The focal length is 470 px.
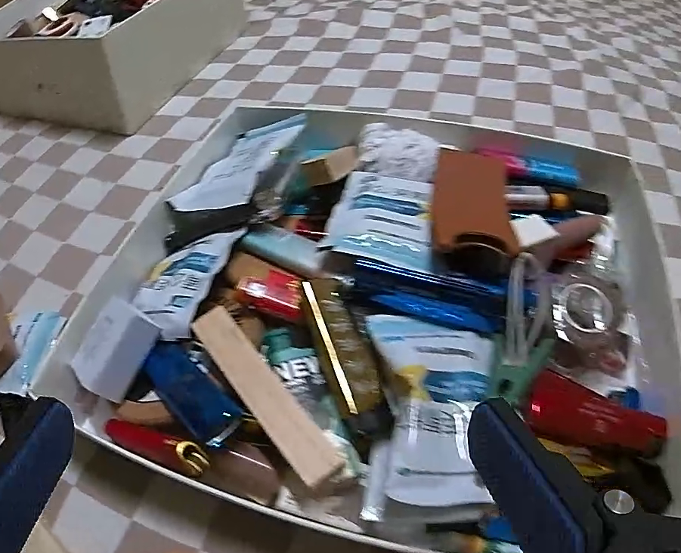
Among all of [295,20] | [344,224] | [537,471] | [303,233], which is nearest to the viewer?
[537,471]

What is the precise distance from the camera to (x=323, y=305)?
0.217 meters

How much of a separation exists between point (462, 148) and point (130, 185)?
0.892 ft

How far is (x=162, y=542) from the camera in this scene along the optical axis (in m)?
0.187

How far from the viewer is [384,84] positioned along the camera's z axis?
444mm

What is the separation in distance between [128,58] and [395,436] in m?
0.397

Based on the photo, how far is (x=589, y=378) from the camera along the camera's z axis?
0.725ft

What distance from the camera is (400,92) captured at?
1.415 feet

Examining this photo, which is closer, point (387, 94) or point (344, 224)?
point (344, 224)

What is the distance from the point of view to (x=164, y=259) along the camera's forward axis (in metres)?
0.291

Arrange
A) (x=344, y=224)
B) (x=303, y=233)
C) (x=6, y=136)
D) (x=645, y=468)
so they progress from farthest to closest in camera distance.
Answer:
1. (x=6, y=136)
2. (x=303, y=233)
3. (x=344, y=224)
4. (x=645, y=468)

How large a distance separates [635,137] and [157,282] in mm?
435

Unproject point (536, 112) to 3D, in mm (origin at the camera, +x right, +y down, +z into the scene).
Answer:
(192, -154, 400)

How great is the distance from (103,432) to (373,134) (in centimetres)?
25.7

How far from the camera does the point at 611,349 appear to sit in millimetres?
222

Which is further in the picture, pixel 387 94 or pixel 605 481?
pixel 387 94

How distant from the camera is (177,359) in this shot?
212 millimetres

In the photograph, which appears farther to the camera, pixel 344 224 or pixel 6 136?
pixel 6 136

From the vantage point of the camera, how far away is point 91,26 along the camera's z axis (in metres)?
0.450

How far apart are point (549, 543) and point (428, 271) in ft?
0.552

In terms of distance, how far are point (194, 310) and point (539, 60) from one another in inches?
18.57

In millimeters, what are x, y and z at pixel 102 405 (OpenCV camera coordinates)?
(-122, 69, 214)

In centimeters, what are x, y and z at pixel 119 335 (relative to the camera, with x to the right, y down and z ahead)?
(-10.6, 2.9, 20.5)
